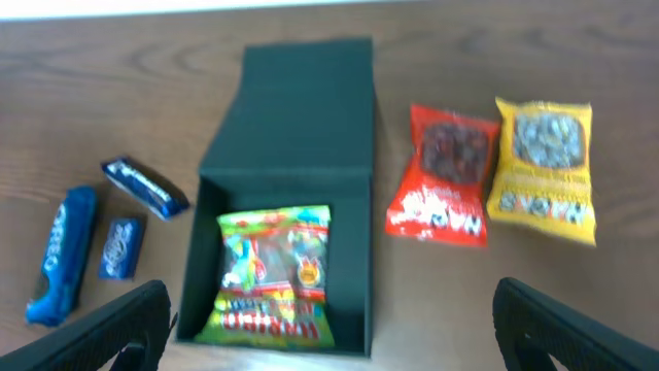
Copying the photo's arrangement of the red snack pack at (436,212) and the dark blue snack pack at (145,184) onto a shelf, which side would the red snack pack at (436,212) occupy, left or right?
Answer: right
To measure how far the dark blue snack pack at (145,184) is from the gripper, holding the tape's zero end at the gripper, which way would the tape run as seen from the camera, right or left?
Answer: left
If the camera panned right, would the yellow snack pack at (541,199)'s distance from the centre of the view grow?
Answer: no
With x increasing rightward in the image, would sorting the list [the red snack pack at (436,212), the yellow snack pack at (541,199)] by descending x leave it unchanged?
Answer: no
